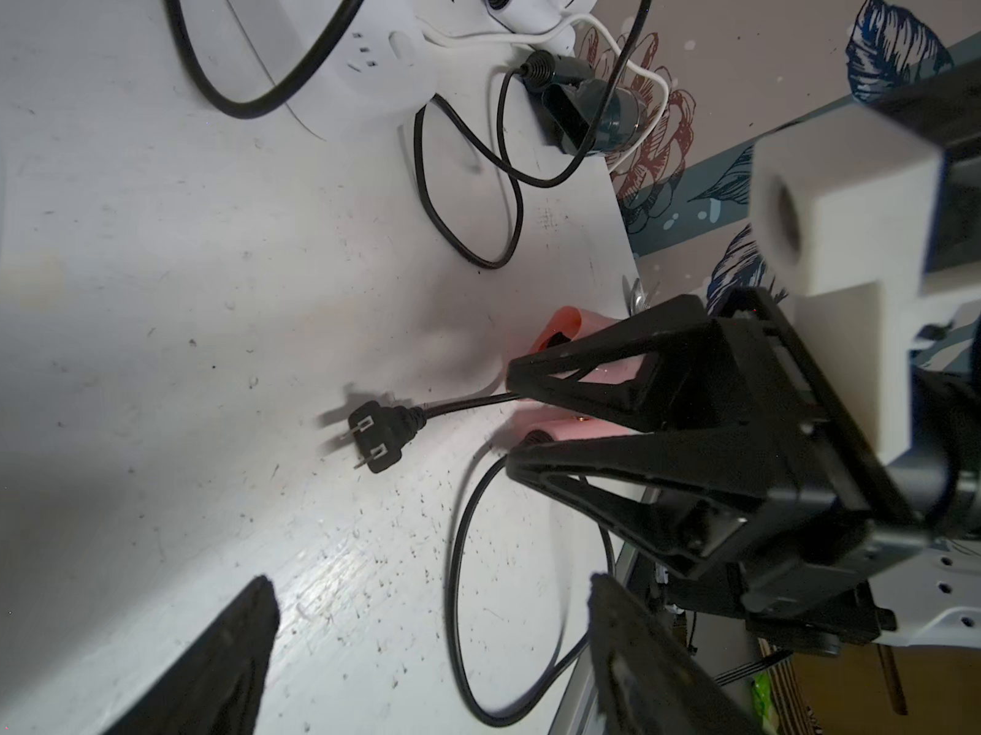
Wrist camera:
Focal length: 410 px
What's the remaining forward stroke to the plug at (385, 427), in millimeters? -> 85 mm ahead.
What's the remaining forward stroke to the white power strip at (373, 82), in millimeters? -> 168 mm ahead.
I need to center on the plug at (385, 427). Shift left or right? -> Should be left.
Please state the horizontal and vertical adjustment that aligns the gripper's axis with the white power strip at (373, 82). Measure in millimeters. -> Move the gripper 27 mm to the left and 109 mm up.
